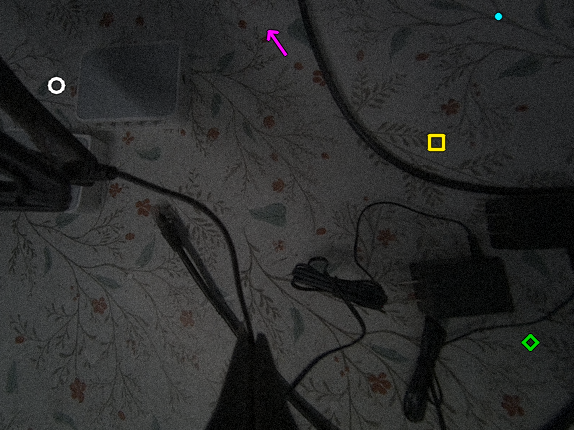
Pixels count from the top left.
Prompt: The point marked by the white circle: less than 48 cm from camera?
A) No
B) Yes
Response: B

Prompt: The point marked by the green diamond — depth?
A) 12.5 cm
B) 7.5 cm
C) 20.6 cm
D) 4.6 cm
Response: C

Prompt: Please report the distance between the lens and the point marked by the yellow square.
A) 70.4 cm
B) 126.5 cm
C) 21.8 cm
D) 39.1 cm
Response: C

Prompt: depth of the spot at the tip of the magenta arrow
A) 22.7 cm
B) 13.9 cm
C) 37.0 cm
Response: A

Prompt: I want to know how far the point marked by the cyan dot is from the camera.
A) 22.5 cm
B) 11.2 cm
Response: A

